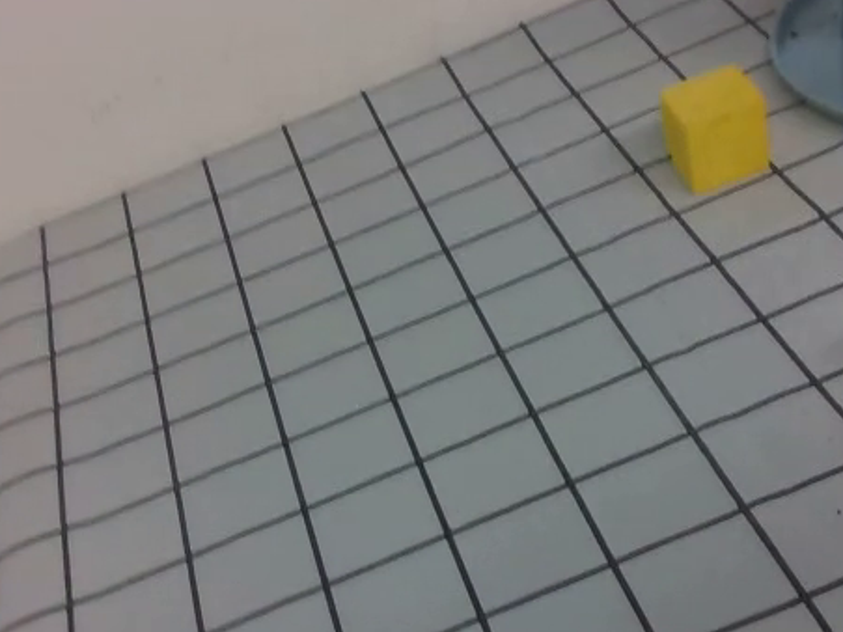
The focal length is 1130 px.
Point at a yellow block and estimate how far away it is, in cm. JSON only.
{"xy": [717, 135], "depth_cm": 49.2}
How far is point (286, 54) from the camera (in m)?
0.615
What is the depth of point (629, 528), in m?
0.392
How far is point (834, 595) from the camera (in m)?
0.359
